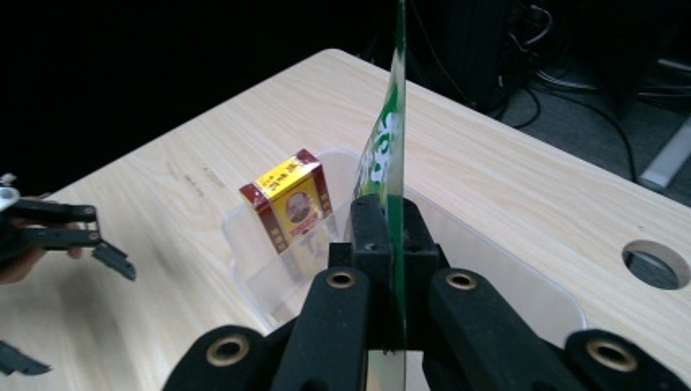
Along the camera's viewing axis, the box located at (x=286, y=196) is 25.4 centimetres out.
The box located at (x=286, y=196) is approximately 5.7 centimetres in width.
